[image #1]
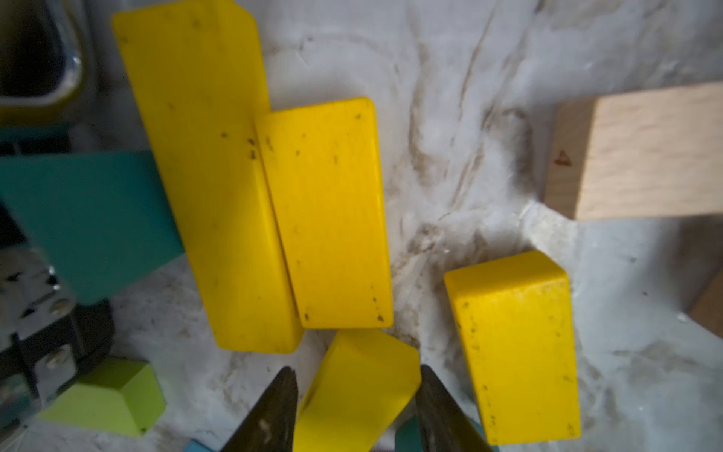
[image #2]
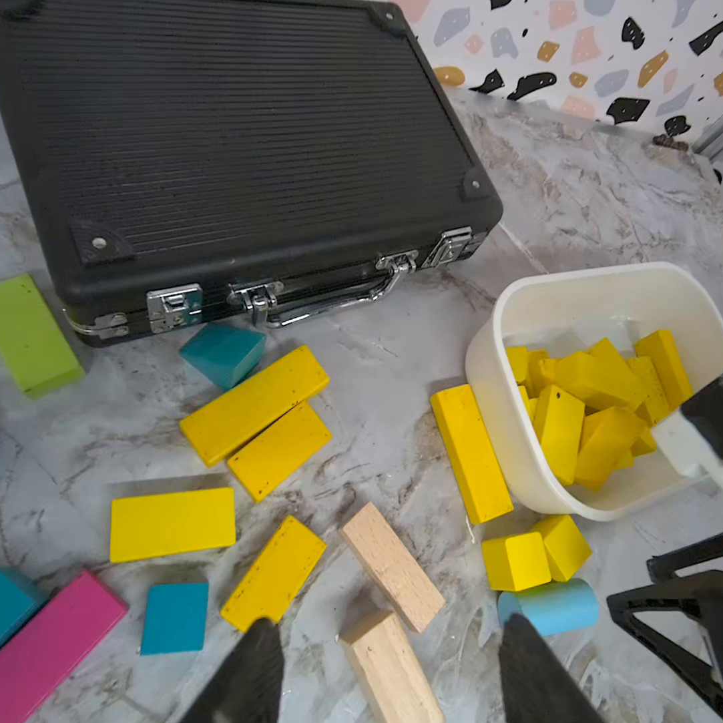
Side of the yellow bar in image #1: right.
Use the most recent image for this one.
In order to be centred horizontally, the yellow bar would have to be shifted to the right.
